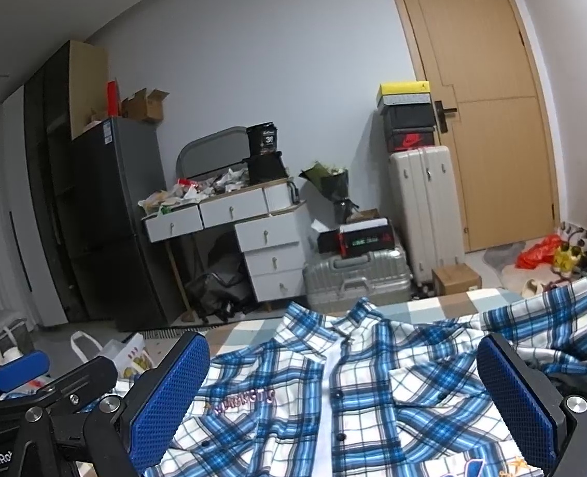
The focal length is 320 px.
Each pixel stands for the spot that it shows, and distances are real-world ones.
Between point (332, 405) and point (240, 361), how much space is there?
215 mm

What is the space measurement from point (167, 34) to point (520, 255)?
9.755 ft

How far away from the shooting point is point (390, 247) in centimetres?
134.7

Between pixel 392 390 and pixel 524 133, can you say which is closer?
pixel 392 390

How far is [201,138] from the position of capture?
2102mm

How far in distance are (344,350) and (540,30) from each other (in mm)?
2523

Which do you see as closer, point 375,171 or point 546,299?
point 546,299

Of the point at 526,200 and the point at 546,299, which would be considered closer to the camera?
the point at 546,299

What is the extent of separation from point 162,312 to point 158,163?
1086mm

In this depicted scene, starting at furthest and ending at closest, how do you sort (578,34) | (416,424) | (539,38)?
(539,38) → (578,34) → (416,424)

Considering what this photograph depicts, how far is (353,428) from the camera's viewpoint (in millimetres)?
325

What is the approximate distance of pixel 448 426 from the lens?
0.269 metres

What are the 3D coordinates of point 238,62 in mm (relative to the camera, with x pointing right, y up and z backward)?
(-424, 1223, -2005)

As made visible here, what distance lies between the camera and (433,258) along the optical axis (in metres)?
1.460

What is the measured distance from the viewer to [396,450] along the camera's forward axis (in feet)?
0.887

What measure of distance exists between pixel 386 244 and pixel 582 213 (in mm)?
1501

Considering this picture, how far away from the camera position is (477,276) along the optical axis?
1.192 metres

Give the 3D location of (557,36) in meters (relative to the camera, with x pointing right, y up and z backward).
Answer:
(1.675, 1.377, -1.248)

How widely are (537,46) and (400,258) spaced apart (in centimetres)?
194.1

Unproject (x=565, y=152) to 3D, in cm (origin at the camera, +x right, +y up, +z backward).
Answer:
(184.6, 60.9, -156.6)

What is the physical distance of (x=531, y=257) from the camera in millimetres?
1367

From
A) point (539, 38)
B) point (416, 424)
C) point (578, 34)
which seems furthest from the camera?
point (539, 38)

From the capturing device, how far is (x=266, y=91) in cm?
199.8
